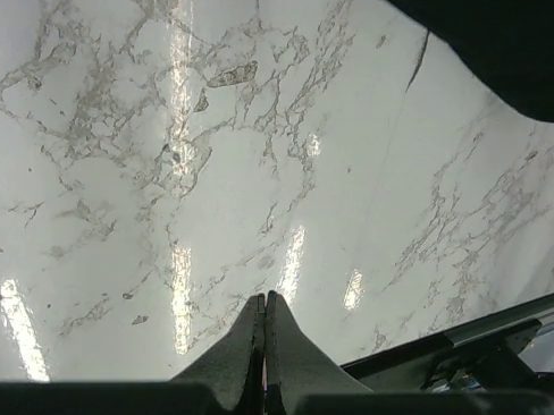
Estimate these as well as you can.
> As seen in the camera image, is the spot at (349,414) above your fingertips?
No
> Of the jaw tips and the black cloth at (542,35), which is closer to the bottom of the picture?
The jaw tips
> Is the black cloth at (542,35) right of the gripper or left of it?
Right
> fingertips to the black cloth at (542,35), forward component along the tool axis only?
17 cm
